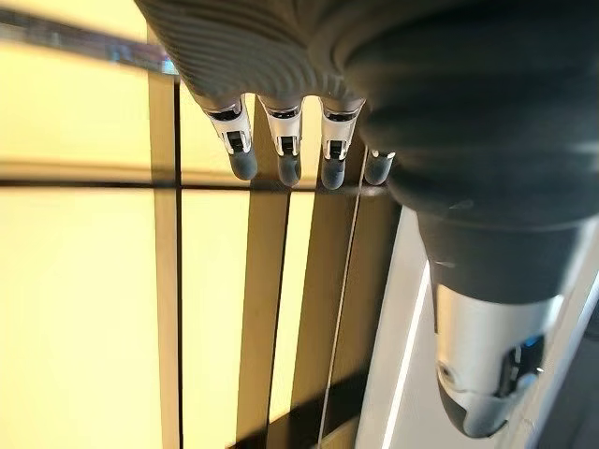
| farther from viewpoint the spot at (378, 97) vs the spot at (337, 102) | the spot at (337, 102) |
| camera range to the spot at (236, 59) | 8.1 centimeters |
| the spot at (443, 317) camera range | 8.5 centimeters |
| more remote of the spot at (290, 87) and the spot at (308, 21) | the spot at (290, 87) |
| camera depth of the spot at (287, 59) | 8.0 centimeters |
| estimated 3D distance, the spot at (308, 21) to the spot at (290, 87) | 3.3 centimeters |
